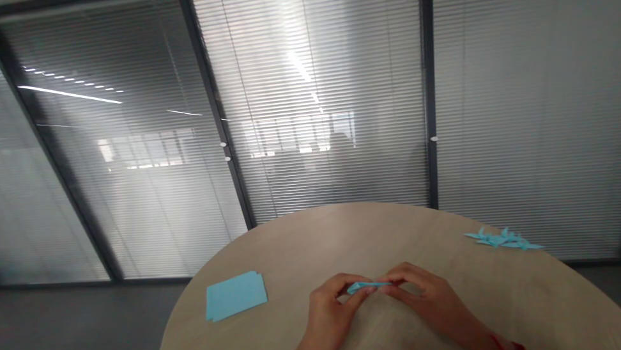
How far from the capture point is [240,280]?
502 millimetres

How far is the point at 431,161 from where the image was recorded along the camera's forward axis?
1064 millimetres

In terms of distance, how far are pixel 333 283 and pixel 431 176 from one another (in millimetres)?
1052

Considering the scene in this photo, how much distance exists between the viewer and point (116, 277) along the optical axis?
1.796 metres

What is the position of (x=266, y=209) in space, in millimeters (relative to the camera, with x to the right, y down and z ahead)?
(-283, 294, 1361)

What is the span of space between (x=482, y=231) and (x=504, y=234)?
48 mm

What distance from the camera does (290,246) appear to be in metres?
0.622

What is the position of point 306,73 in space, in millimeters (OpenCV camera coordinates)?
(-68, -2116, 3131)

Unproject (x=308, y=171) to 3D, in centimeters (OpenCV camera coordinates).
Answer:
(-1.8, -4.1, 201.7)

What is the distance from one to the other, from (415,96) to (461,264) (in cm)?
100.1

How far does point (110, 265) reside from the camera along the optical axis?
1.708 meters

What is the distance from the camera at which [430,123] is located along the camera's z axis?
1.025 meters

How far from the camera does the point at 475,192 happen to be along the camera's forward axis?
105.2cm

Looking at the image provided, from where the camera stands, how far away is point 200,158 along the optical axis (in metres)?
4.199

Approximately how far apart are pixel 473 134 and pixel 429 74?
1.509 ft

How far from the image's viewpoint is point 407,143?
110.4 centimetres

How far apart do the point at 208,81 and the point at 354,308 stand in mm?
1317

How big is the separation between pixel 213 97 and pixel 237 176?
1.898 feet
